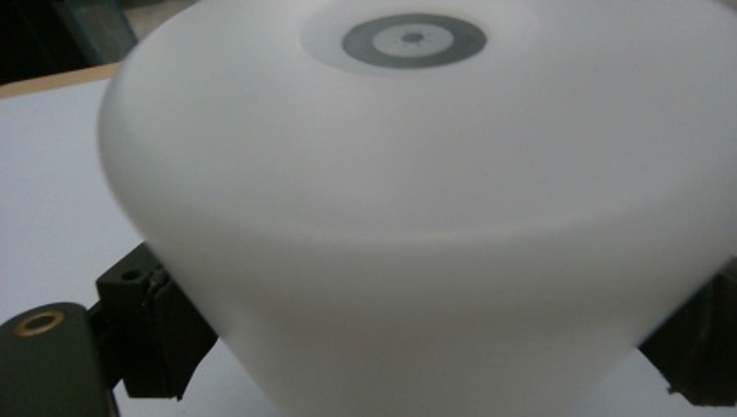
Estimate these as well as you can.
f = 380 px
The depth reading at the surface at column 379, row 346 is 4.1 cm.
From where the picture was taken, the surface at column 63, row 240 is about 19.6 cm away.
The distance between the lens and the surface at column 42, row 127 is 27.6 cm.
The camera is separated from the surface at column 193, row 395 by 13.8 cm.
